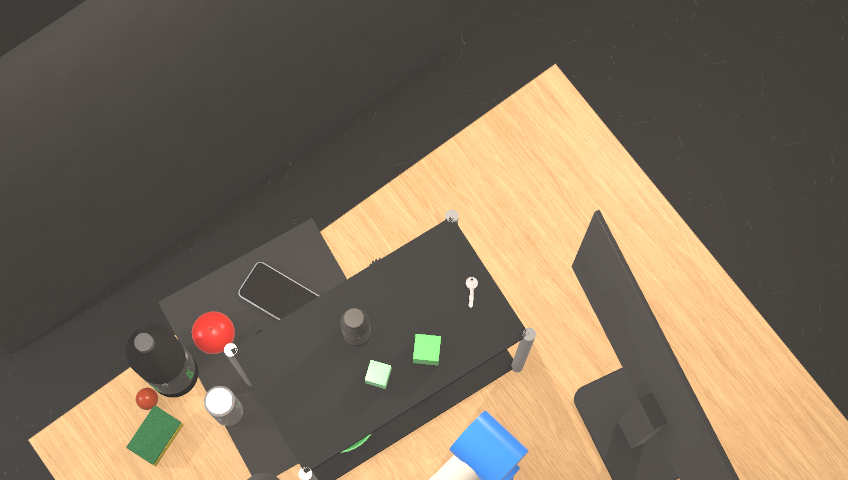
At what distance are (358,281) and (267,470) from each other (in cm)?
44.8

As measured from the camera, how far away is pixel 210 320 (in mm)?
2680

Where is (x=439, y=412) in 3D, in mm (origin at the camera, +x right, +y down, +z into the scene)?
(28, 309, 2699)

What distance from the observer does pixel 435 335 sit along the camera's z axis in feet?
7.968

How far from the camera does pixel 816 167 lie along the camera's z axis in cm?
349.4

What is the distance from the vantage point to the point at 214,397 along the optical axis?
258.0cm

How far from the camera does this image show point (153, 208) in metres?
3.176

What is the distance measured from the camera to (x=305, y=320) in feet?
7.986

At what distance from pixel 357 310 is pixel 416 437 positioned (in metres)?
0.466

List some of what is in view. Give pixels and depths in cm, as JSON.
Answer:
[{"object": "cube", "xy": [426, 349], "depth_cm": 238.2}, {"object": "phone", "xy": [274, 291], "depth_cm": 275.5}]

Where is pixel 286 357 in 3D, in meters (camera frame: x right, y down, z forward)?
(-0.220, 0.188, 2.419)

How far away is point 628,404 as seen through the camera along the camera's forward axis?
270.6 centimetres

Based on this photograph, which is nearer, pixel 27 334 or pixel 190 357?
pixel 190 357

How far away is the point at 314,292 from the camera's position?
276.3 centimetres

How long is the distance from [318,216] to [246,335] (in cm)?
77.6

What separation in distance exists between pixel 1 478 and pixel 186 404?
2.663 feet

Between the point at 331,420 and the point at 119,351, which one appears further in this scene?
the point at 119,351

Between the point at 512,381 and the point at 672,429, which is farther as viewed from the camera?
the point at 512,381
